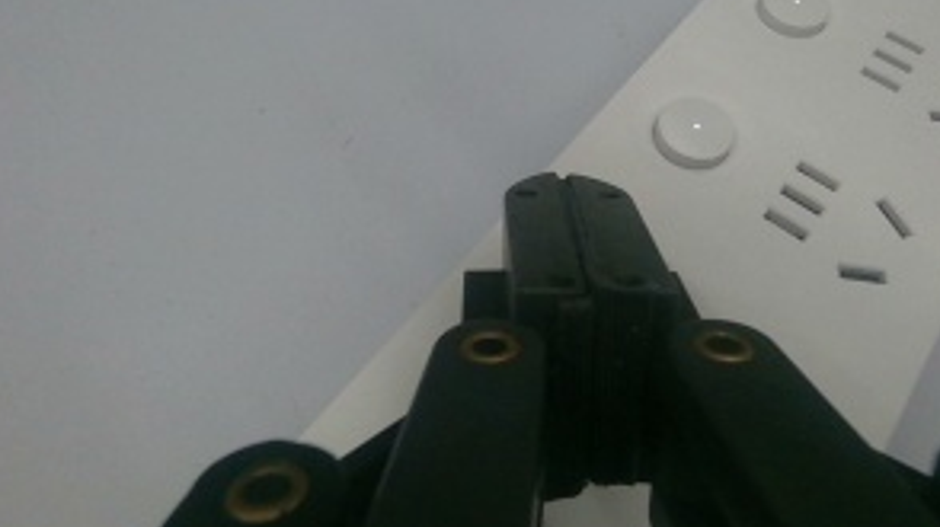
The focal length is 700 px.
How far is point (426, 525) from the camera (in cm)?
4.9
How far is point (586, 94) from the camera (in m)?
0.177
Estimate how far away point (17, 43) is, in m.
0.181
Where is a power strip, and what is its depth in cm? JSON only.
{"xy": [813, 135], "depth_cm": 13.1}
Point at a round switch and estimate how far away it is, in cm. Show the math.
Location: (695, 129)
Opposite edges: (653, 134), (733, 134)
Apparent size = 733 - 653 = 80 px
Real size ≈ 1.5 cm
Distance = focal length · real size / apparent size = 700 · 1.5 / 80 = 13.1 cm
